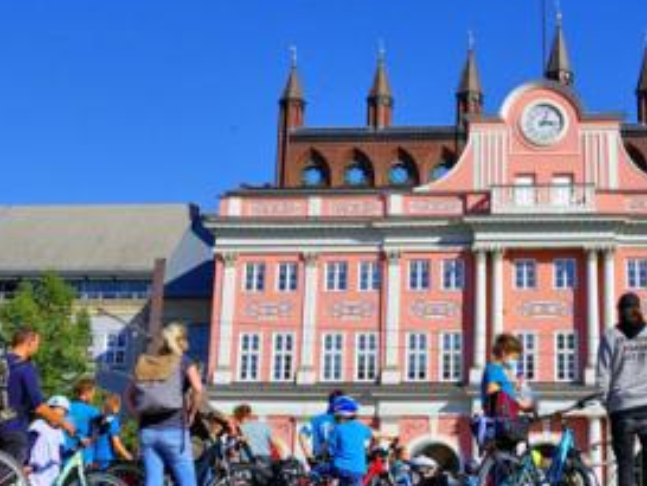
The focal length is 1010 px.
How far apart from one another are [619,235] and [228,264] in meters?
15.3

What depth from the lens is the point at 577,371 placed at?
36465 millimetres

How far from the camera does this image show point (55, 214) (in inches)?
2167

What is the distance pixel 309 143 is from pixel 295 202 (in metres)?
10.3

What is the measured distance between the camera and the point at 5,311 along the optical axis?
4224 cm

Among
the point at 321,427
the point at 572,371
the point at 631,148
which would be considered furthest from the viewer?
the point at 631,148

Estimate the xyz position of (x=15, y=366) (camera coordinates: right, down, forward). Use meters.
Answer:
(-2.49, 1.01, 8.67)

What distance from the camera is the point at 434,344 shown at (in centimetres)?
3815

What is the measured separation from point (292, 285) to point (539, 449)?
105 ft

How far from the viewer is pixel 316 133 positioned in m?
50.7

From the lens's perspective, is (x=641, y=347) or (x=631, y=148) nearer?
(x=641, y=347)

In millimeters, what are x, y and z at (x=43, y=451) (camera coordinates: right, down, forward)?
(-2500, 1889, 9531)

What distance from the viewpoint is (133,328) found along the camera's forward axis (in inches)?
1811

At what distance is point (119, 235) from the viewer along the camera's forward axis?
51736 millimetres

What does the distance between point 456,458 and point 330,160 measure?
18.0m

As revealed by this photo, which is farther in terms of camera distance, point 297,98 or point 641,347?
point 297,98

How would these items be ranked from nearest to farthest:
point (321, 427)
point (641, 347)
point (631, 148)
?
point (641, 347)
point (321, 427)
point (631, 148)

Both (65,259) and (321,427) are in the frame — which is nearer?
(321,427)

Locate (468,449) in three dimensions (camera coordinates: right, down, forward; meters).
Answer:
(5.20, 7.44, 36.05)

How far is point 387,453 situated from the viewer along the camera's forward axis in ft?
32.7

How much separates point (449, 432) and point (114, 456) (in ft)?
88.1

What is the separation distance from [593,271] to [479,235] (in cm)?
451

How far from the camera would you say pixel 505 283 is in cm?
3793
